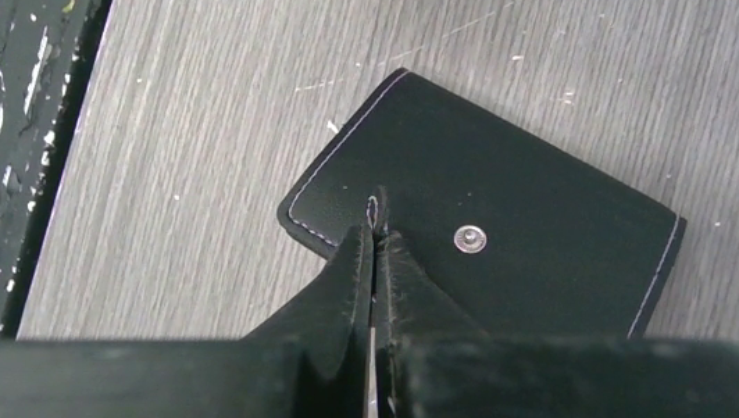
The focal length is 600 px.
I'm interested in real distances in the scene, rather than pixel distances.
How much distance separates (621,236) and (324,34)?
131 mm

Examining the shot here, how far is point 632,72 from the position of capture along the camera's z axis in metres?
0.197

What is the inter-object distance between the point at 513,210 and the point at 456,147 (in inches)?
1.01

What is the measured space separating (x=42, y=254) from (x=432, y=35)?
19.0 cm

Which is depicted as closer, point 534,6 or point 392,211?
point 392,211

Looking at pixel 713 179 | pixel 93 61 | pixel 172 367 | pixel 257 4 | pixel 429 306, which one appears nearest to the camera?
pixel 172 367

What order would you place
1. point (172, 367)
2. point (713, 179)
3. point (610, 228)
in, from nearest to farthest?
point (172, 367), point (610, 228), point (713, 179)

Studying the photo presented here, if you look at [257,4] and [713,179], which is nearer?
[713,179]

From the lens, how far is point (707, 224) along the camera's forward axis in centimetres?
19.0

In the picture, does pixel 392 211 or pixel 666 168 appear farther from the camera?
pixel 666 168

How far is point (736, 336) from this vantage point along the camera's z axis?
188 mm

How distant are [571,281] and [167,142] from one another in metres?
0.168

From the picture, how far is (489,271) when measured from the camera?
0.541ft

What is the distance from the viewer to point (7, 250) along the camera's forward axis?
0.877ft

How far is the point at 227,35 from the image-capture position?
0.240 meters

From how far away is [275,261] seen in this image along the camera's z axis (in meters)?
0.232

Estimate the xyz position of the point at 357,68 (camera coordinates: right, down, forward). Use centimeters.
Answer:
(-0.4, -5.3, 22.4)

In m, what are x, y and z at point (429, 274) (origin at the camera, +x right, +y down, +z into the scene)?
(0.017, 0.018, 0.166)

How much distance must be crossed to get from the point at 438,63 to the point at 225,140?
89 mm

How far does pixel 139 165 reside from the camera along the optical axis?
9.85 inches

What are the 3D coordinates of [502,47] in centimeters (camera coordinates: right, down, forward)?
(4.7, -5.7, 20.9)

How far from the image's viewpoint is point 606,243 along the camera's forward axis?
166 millimetres

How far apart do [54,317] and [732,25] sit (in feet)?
0.927
